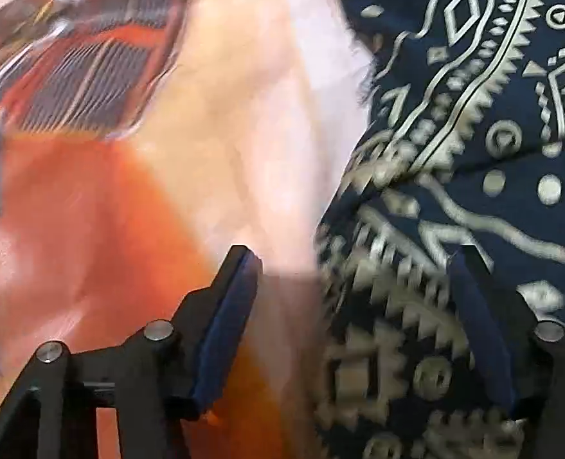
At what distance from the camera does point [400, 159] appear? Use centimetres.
12.4 cm
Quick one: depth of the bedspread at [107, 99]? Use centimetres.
13.0 cm
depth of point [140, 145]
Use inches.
5.1 in
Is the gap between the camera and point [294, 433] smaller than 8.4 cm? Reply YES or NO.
NO
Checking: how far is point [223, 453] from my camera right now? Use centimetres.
11.8 cm
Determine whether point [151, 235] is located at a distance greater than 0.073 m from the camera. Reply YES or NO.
YES
